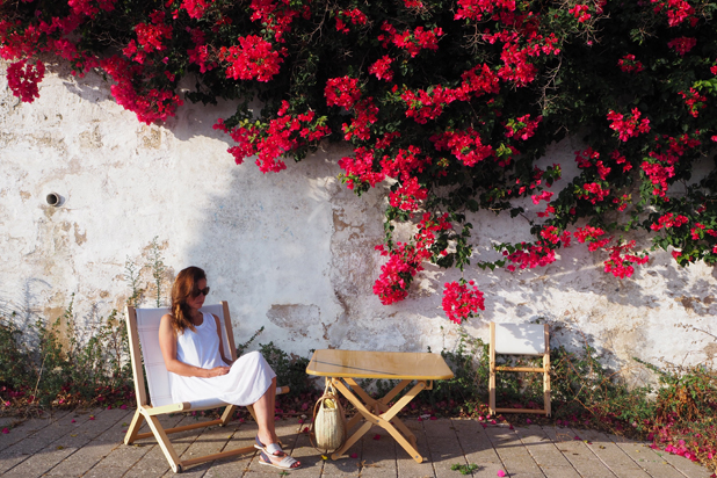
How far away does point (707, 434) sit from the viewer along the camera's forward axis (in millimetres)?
3490

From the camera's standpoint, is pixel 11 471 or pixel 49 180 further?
pixel 49 180

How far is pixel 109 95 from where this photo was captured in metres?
4.56

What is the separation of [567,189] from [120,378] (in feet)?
13.5

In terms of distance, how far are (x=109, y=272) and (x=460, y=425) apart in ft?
10.7

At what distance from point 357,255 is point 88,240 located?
2389 millimetres

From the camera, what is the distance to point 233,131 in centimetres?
427

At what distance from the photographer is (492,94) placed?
405 centimetres

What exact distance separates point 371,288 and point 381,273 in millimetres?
152

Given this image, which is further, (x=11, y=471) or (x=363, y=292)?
(x=363, y=292)

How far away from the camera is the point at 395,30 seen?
12.7 feet

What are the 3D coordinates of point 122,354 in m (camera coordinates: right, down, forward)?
(-2.08, 1.02, 4.54)

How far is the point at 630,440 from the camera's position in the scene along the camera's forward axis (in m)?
3.74

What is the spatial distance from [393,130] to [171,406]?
97.6 inches

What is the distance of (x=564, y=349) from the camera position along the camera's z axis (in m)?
4.28

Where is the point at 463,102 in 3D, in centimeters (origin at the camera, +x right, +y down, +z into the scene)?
(84, -109, 409)

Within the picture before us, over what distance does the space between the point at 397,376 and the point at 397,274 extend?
1.28 m

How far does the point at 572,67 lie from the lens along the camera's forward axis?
3.94 m

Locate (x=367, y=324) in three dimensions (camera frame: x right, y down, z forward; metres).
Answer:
(0.07, 0.73, 4.41)

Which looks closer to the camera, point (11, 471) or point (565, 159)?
point (11, 471)

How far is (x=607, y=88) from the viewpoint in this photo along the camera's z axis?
3910mm
